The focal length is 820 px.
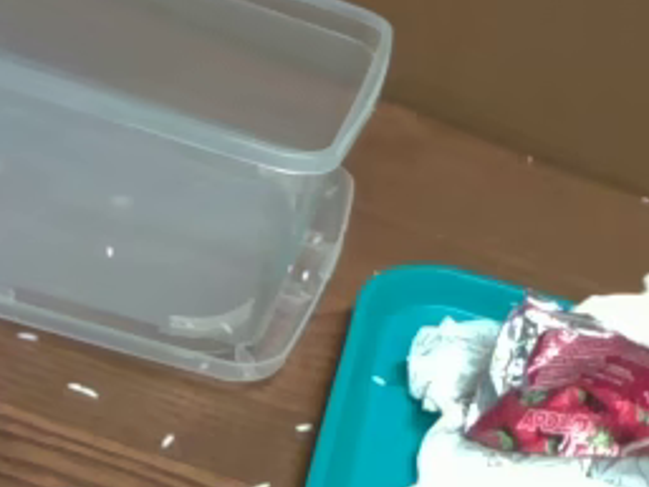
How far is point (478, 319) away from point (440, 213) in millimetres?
114

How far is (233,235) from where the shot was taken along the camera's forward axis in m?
0.323

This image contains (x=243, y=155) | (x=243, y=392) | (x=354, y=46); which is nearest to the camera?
(x=243, y=155)

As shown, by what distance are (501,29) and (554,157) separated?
105 millimetres

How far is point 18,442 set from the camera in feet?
0.979

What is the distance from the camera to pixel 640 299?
361 millimetres

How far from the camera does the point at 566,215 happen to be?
535 mm

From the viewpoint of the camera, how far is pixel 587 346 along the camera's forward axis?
31.1 centimetres

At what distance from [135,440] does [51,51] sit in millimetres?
247

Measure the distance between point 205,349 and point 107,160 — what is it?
0.087 m

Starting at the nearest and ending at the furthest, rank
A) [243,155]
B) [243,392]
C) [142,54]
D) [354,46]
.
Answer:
[243,155]
[243,392]
[354,46]
[142,54]

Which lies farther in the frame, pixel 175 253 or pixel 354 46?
pixel 354 46

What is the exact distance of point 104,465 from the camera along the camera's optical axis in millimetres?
298

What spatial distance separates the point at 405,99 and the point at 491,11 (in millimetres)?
93

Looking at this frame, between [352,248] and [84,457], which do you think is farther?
[352,248]

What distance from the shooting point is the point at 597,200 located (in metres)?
0.570

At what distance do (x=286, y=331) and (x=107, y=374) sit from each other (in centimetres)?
7.4

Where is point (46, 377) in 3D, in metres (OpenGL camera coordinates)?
(-0.098, -0.049, -0.325)

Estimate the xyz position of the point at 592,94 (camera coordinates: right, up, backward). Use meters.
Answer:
(0.192, 0.108, -0.569)

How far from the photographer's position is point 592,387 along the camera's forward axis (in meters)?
0.318

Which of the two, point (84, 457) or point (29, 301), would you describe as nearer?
point (84, 457)

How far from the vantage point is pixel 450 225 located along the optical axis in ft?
1.601

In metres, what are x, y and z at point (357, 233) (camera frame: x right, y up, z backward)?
(0.019, 0.005, -0.456)
